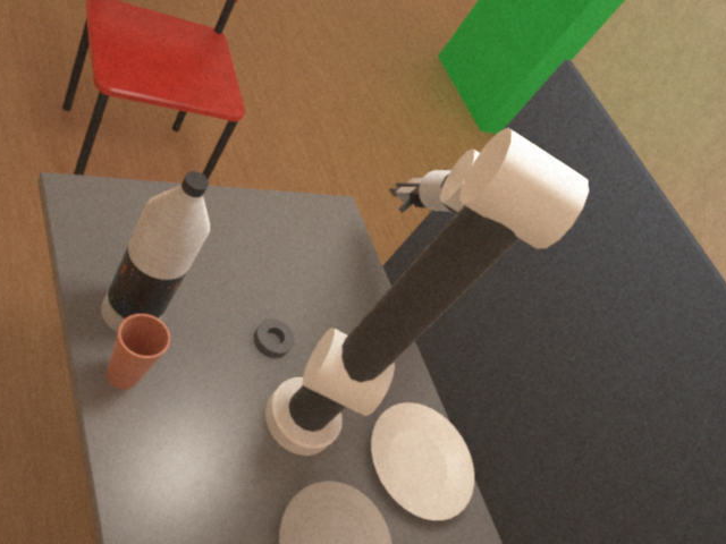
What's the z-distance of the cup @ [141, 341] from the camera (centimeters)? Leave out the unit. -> 97.2
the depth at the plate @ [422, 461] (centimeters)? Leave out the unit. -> 116.3
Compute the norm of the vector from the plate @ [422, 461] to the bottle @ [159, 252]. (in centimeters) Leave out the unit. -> 57.8
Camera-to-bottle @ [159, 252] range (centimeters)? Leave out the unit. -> 88.7
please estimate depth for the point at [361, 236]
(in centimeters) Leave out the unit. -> 143.5
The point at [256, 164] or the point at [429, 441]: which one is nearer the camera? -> point at [429, 441]
